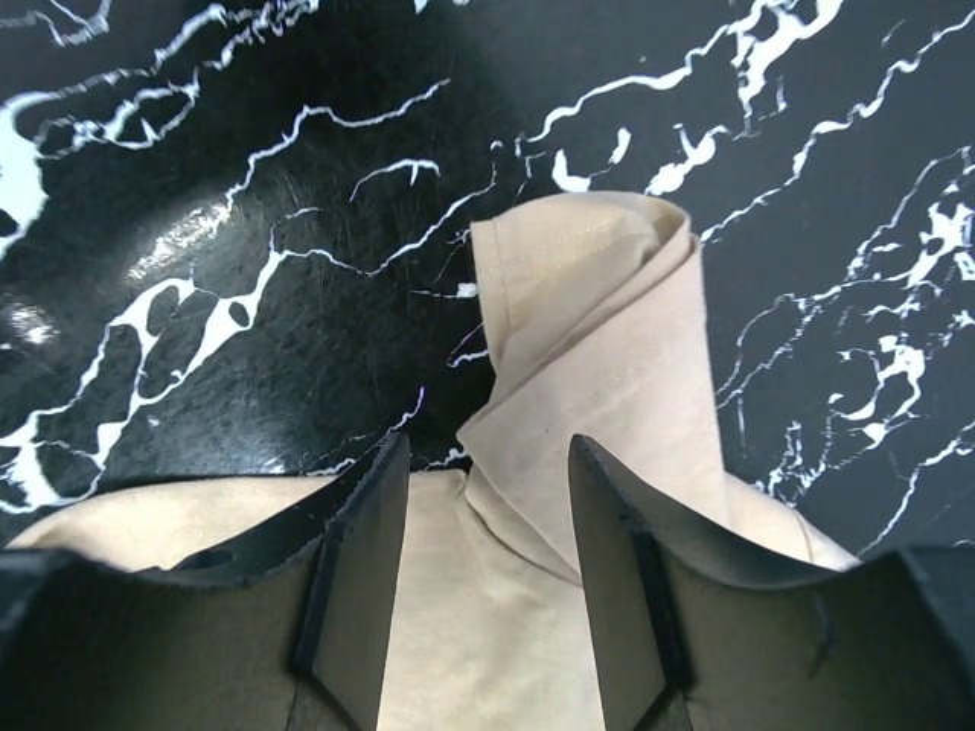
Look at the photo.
Operator: How far in front of the end effector tip, along its axis, is the tan cloth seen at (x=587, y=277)?
Robot: Roughly 52 millimetres
Operator: The tan cloth is to the right of the end effector, true?
Robot: Yep
